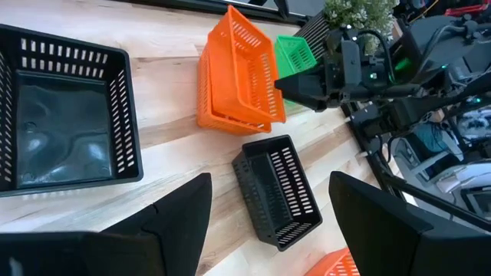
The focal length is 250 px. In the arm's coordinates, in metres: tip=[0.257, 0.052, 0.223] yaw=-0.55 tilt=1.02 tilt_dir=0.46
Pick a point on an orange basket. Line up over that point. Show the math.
Orange basket: pixel (234, 76)
Where the gripper would land: (117, 230)
Error right in the picture ≈ 0.074 m
Error up in the picture ≈ 0.189 m
Picture right, in the arm's axes = (cos(yaw), sin(yaw)) = (cos(-0.55), sin(-0.55)) = (0.853, -0.523)
Picture up, in the arm's axes = (-sin(yaw), cos(yaw)) = (0.523, 0.853)
Move = error right × picture right + error up × picture up = 0.074 × (0.853, -0.523) + 0.189 × (0.523, 0.853) = (0.162, 0.123) m
New position = tip + move = (0.257, 0.052) + (0.162, 0.123) = (0.419, 0.175) m
Length of the move = √(0.162² + 0.123²) = 0.203 m
Lined up to begin with (within 0.02 m)? 0.203 ≥ 0.02, so no
